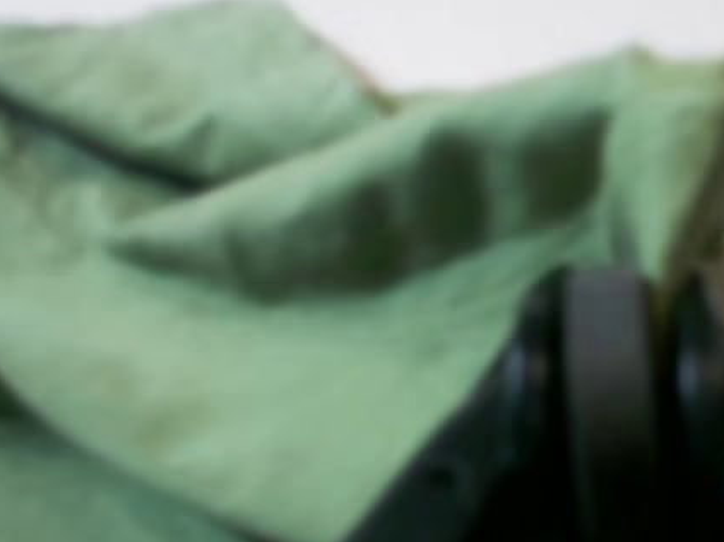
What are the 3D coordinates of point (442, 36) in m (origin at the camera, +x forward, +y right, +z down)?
(0.224, 0.019, -0.052)

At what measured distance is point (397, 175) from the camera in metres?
0.166

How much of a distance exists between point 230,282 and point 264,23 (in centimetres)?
5.9

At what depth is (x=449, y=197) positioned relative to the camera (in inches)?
6.51

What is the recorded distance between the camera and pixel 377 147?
168mm

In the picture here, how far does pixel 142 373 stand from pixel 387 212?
0.049 metres

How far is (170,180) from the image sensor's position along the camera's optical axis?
0.651ft

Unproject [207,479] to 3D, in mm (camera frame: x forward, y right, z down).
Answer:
(159, -23, 33)

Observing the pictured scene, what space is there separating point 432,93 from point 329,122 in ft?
0.119

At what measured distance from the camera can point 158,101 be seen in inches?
8.01

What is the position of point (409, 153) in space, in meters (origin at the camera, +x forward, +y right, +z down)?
(0.165, 0.009, -0.019)

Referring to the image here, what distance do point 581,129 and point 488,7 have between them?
7.9 cm

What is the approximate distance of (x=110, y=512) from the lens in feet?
0.549

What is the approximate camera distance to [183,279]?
184mm

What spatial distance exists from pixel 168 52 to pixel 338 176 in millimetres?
58

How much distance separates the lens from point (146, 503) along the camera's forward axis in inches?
6.53

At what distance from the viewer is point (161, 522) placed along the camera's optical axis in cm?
16.4
